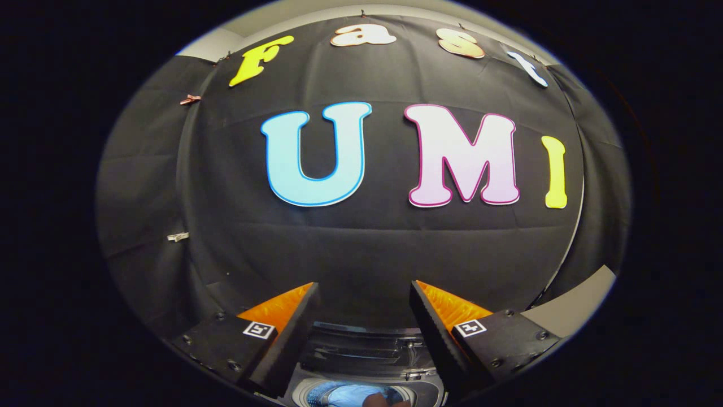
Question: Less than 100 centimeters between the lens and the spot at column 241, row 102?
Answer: yep

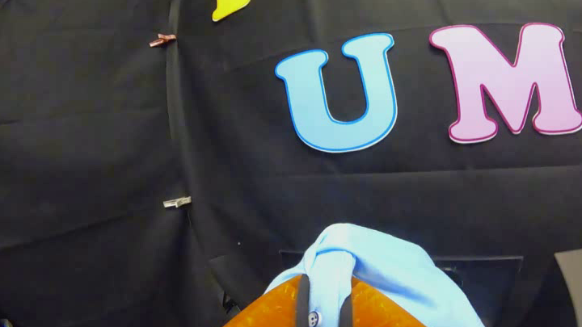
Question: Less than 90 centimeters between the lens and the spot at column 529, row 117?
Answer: yep

